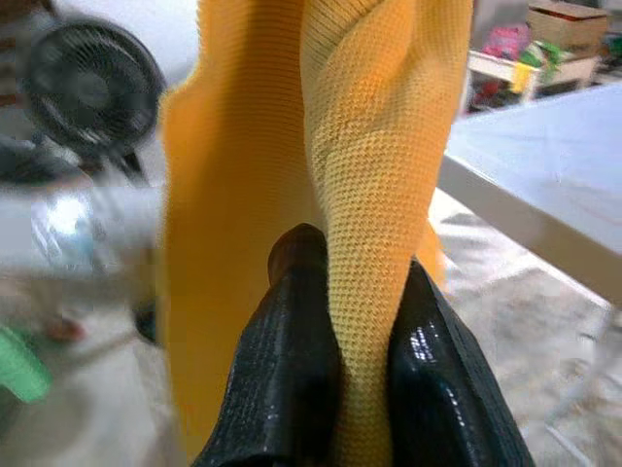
Prompt: Pick the farther one: the spot at pixel (370, 218) or the spot at pixel (601, 151).
Response: the spot at pixel (601, 151)

Prompt: Pick the farther one: the spot at pixel (389, 76) or the spot at pixel (571, 243).
Response: the spot at pixel (571, 243)

Prompt: Pick the farther one: the spot at pixel (305, 235) or the spot at pixel (547, 426).
Response: the spot at pixel (547, 426)

Prompt: Quick one: depth of the spot at pixel (445, 36)?
Response: 70 millimetres

